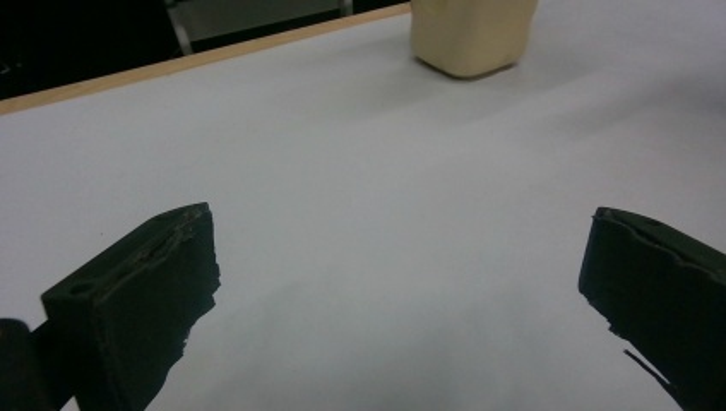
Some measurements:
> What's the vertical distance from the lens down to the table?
14.1 cm
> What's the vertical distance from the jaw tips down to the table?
5.8 cm
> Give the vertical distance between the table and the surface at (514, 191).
0.0 cm
